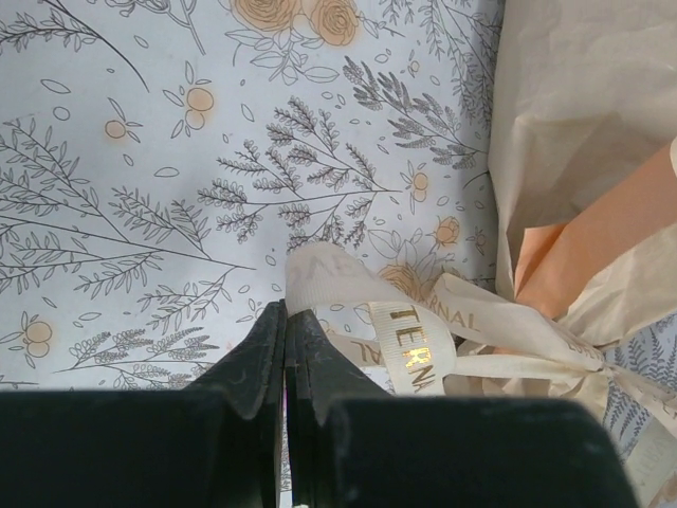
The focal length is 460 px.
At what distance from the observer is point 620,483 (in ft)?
0.103

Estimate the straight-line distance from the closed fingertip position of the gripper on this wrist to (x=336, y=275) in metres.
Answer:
0.020

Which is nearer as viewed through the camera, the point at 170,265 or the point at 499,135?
the point at 170,265

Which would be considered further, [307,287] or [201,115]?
[201,115]

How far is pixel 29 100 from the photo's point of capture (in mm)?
181

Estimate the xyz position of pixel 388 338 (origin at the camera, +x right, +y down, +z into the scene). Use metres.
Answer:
(0.017, 0.029, 0.158)

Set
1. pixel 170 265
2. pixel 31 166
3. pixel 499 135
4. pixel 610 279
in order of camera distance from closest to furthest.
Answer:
pixel 31 166
pixel 170 265
pixel 610 279
pixel 499 135

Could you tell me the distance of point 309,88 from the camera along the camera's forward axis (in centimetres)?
24.3

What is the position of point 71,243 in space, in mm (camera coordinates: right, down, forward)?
(-120, -5, 194)

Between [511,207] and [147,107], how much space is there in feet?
0.684

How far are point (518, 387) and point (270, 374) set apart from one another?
0.770ft

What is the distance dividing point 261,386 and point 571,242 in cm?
22.9

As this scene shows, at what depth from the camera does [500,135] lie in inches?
10.97

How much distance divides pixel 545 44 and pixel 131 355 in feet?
0.911

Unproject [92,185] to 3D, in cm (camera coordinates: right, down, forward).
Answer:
(-11.1, -3.1, 19.6)

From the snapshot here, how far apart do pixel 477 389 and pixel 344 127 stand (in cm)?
17.3

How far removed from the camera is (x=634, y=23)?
25.6 cm

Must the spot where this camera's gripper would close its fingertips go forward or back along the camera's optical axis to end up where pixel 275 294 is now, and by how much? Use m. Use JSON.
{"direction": "forward", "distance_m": 0.096}

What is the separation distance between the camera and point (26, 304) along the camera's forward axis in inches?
7.37

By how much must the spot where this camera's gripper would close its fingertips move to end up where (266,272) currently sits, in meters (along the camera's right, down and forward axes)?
(-0.024, -0.010, 0.093)

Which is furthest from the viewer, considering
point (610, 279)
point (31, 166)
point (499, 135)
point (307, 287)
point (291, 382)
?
point (499, 135)

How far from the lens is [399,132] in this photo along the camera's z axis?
0.897ft

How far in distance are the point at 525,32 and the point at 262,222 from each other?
18.5 cm

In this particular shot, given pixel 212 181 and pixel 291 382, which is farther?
pixel 212 181

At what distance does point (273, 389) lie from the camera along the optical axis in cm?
7.9

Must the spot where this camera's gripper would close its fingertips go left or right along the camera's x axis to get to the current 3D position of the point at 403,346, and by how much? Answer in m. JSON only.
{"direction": "right", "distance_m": 0.038}

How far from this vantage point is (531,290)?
276 millimetres
